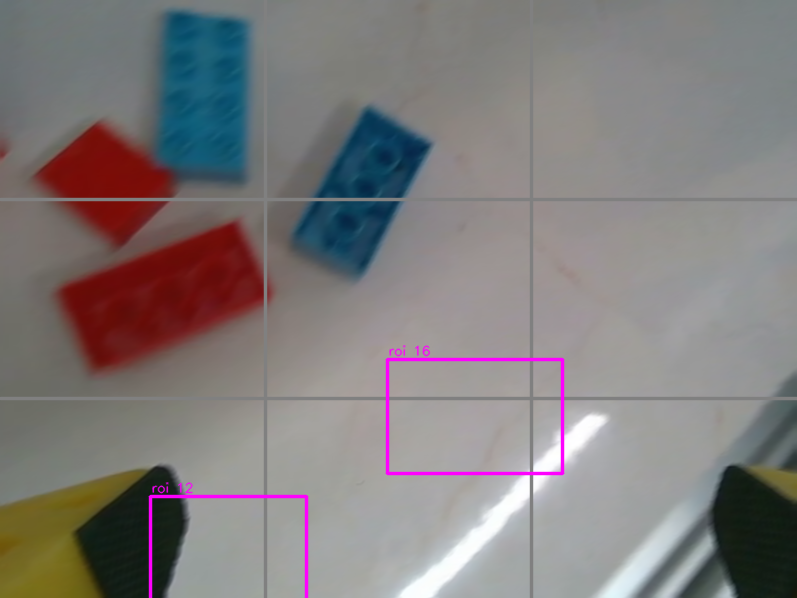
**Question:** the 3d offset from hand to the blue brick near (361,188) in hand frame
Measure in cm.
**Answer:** 3.3 to the left / 0.9 up / 15.4 forward

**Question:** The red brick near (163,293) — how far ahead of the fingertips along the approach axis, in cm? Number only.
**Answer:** 10.7

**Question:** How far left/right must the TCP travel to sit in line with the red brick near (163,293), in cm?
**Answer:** 9.9 to the left

